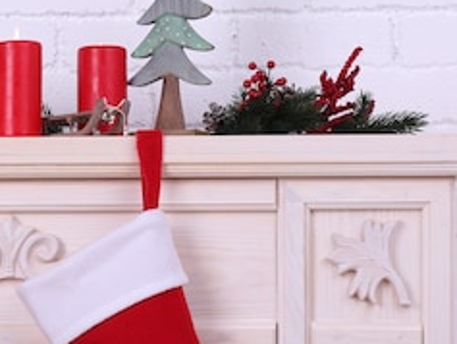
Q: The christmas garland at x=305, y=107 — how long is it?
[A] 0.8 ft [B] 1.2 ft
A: A
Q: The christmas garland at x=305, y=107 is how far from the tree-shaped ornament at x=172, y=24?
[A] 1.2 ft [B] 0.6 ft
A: B
